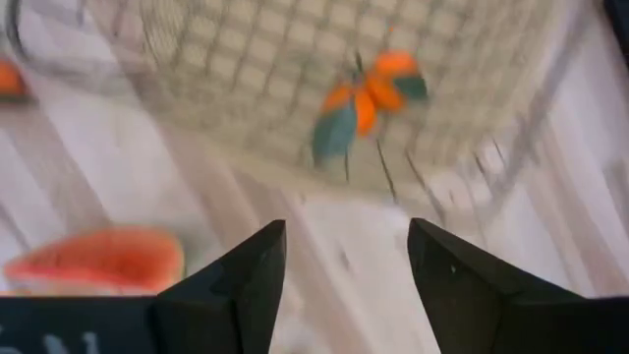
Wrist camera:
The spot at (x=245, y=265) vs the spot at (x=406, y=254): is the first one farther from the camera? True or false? False
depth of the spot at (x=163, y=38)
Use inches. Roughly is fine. 11 in.
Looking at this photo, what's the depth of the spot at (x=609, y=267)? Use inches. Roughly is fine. Around 12 in.
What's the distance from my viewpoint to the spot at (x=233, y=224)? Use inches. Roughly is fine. Approximately 12 in.
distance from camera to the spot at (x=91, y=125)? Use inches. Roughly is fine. It's roughly 12 in from the lens.
